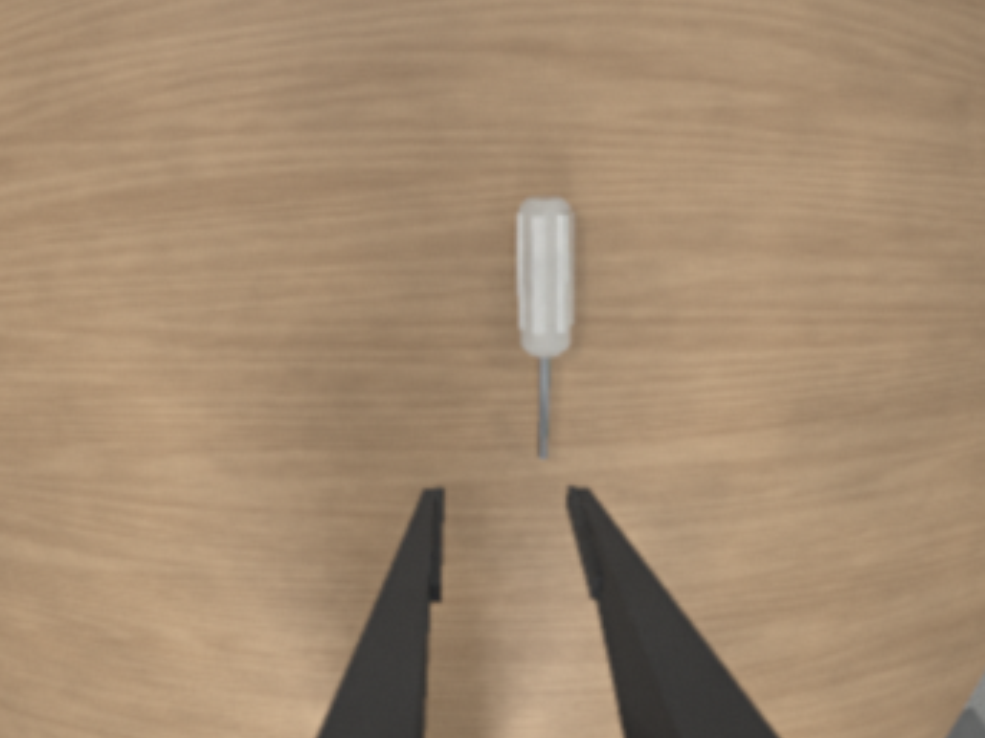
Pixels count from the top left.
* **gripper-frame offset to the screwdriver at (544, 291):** 0.020 meters right / 0.018 meters up / 0.101 meters forward
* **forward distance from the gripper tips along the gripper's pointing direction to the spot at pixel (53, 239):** 0.122 meters
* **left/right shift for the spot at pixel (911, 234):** 0.184 meters right
